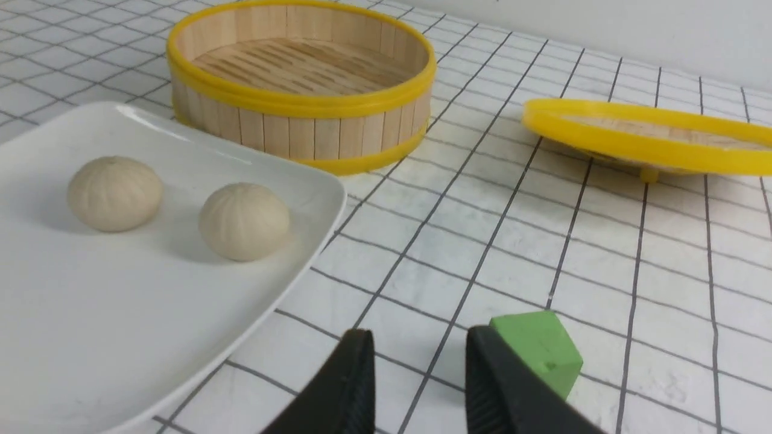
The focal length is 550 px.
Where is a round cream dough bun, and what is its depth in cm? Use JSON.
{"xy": [116, 185], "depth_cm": 32.2}
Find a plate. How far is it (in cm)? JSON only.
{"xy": [129, 311], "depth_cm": 29.4}
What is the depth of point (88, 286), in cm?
30.6
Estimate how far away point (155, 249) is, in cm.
33.4
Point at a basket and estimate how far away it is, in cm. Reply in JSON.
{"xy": [304, 74], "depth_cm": 50.8}
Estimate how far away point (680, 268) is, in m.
0.38
